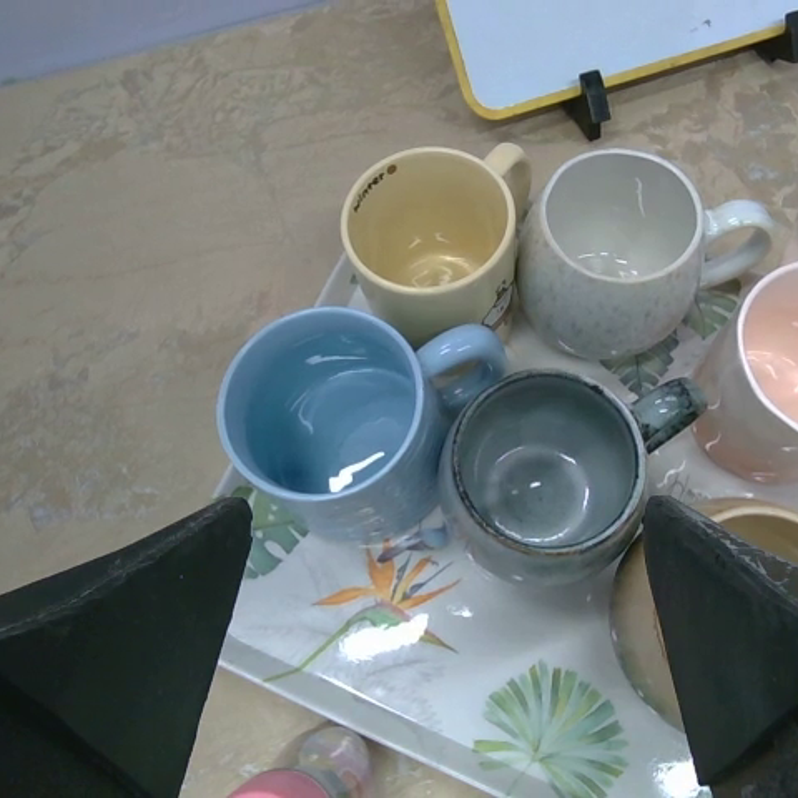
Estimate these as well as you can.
Operator: Looking at this frame, should the TCP go left to align with the blue cup @ x=333, y=416?
Options: No | Yes
Robot: Yes
Operator: Tool tip moves 6.8 cm along its heading. Still short of the leaf-print tray @ x=492, y=680 afterwards?
Options: Yes | No
Robot: No
Operator: I need the approach-axis distance from the fingertips to the blue cup @ x=333, y=416.
Options: 30 cm | 60 cm | 8 cm | 15 cm
Robot: 15 cm
Operator: gripper has to go right for the leaf-print tray @ x=492, y=680?
Options: No | Yes
Robot: Yes
